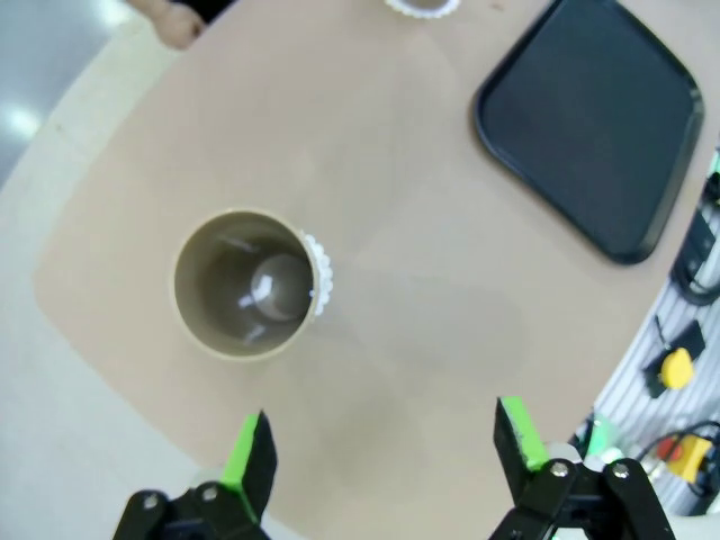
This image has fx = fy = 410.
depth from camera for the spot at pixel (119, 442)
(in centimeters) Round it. 118 centimeters
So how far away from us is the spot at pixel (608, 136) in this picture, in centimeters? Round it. 39 centimeters
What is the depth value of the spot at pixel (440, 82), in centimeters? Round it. 39 centimeters
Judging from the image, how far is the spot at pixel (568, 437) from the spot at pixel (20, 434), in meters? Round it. 1.86 meters
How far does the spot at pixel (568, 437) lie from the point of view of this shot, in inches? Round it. 15 inches
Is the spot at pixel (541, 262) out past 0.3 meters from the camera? yes
